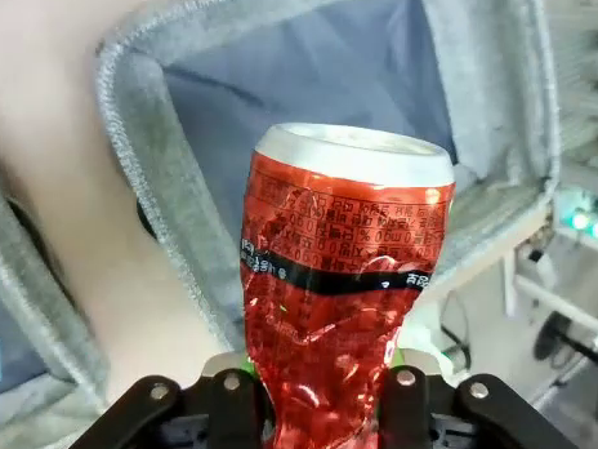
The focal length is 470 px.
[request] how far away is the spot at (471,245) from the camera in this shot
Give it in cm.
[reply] 32.8 cm.
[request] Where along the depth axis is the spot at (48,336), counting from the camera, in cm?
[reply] 21.1 cm.
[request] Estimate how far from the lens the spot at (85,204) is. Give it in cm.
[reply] 27.0 cm.
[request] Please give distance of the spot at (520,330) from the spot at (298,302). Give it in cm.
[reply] 246.3 cm.
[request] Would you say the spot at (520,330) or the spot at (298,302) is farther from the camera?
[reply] The spot at (520,330).
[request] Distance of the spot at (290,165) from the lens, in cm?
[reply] 9.7 cm.
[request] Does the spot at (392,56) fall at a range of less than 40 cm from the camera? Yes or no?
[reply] Yes.
